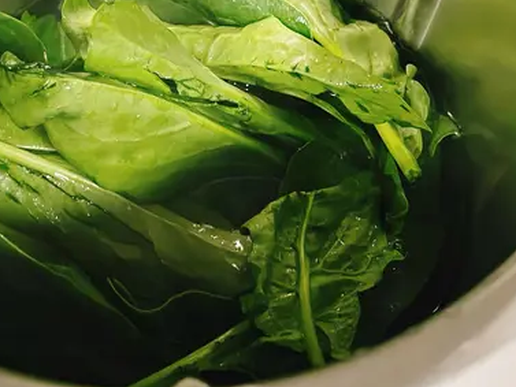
The estimated distance from the green leafy vegetable at (100, 219) to the spinach stem at (307, 294) is 3.0in.
The camera is separated from the spinach stem at (307, 294) by 17.9in.
The z-distance from the camera to the green leafy vegetable at (100, 219) is 19.3in.
